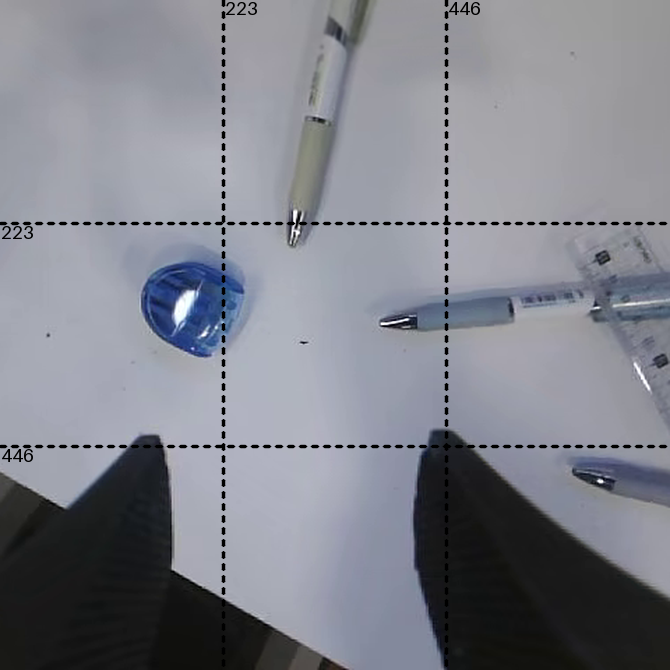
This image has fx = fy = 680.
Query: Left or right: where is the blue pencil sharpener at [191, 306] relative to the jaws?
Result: left
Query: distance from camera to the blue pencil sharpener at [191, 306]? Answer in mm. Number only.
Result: 291
